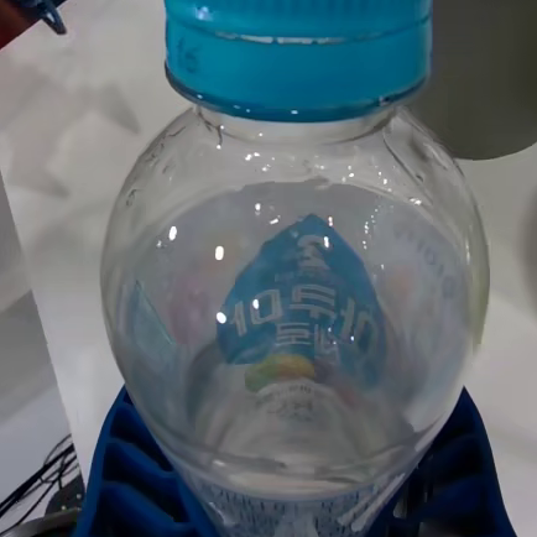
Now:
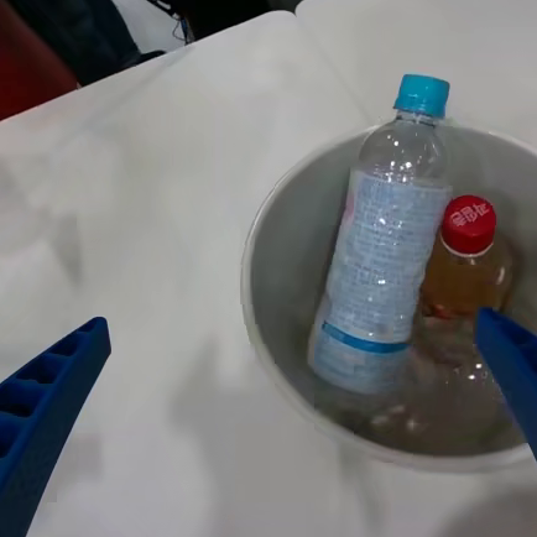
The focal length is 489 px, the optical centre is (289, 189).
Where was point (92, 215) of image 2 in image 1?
[130, 77]
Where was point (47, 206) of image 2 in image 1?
[85, 85]
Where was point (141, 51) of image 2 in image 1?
hidden
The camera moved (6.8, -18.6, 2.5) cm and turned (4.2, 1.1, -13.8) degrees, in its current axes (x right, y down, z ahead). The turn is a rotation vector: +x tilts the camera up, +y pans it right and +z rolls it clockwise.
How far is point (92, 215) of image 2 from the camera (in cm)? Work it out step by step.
Match in image 1: (130, 77)
Lens distortion: small
Corrected for the turn = (130, 77) rotated by (-4.2, -1.1, 13.8) degrees = (149, 78)
Disparity in y = 78 - 215 = -137 px
Pixels from centre = 78 - 189 = -111 px
Depth = (focal length * move down - pixels from centre * move ahead) / disparity = (489 * (-18.6) - (-111) * 2.5) / (-137) = (-9095.4 - (-277.5)) / (-137) = -8817.9 / (-137) = 64.4 cm
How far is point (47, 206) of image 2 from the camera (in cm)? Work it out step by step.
Match in image 1: (85, 85)
Lens distortion: small
Corrected for the turn = (85, 85) rotated by (-4.2, -1.1, 13.8) degrees = (104, 75)
Disparity in y = 75 - 206 = -131 px
Pixels from centre = 75 - 189 = -114 px
Depth = (focal length * move down - pixels from centre * move ahead) / disparity = (489 * (-18.6) - (-114) * 2.5) / (-131) = (-9095.4 - (-285)) / (-131) = -8810.4 / (-131) = 67.3 cm
